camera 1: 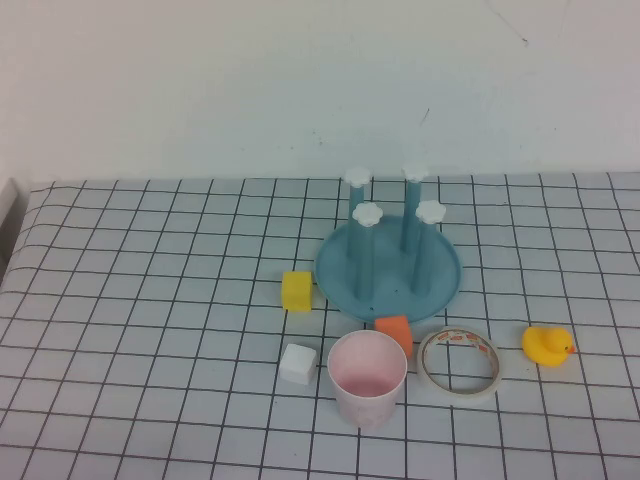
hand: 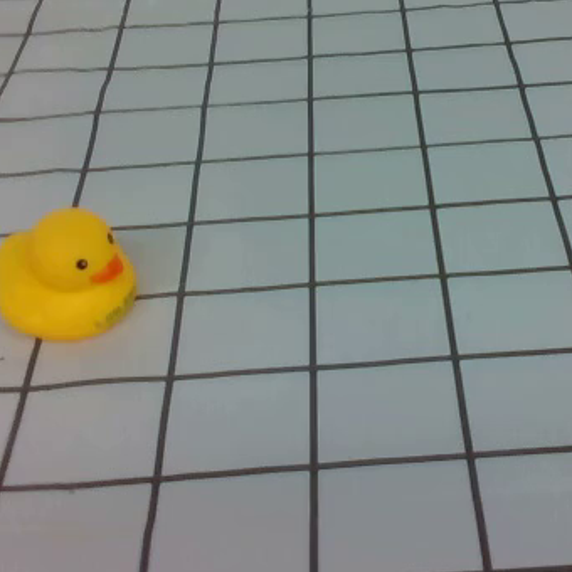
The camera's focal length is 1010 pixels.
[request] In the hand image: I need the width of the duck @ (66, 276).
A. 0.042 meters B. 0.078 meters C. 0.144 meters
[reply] A. 0.042 meters
